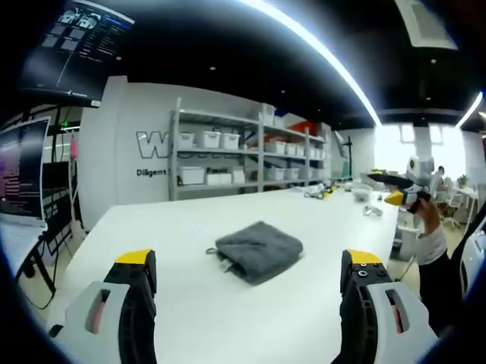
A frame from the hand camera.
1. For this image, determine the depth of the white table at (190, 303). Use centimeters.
~22 cm.
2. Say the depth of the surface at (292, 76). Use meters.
~2.64 m.
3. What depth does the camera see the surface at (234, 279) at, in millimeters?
~311 mm.
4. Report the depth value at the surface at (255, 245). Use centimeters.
~38 cm.
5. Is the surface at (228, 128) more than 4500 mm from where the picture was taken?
No.
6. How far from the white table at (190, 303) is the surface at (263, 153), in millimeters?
~2977 mm.
